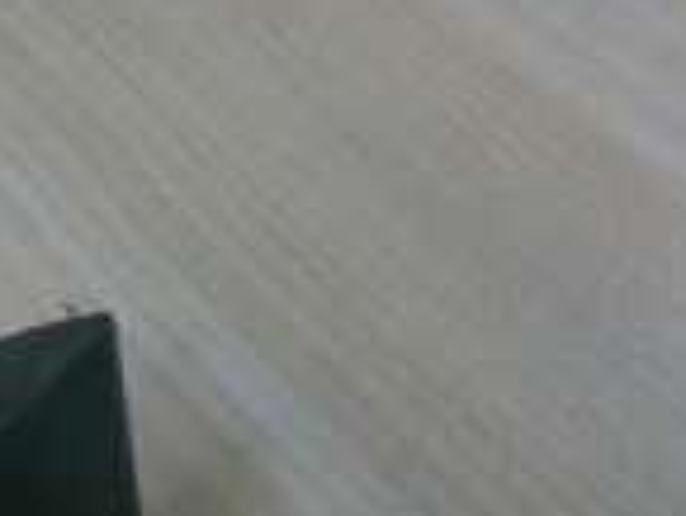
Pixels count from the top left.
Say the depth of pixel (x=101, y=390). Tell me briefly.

Pixel (x=101, y=390) appears at a camera distance of 3.3 in.

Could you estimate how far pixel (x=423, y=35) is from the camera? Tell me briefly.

The distance from the camera to pixel (x=423, y=35) is 4.9 in.

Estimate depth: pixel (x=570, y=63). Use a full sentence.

As far as I can tell, pixel (x=570, y=63) is 4.7 in from the camera.

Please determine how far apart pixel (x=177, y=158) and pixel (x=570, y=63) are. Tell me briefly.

Straight-line distance, pixel (x=177, y=158) to pixel (x=570, y=63): 1.8 in.

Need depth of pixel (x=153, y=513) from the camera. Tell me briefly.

The z-distance from the camera to pixel (x=153, y=513) is 4.0 in.

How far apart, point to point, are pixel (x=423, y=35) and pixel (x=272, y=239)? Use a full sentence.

Measured in 3D, the distance from pixel (x=423, y=35) to pixel (x=272, y=239) is 1.3 in.

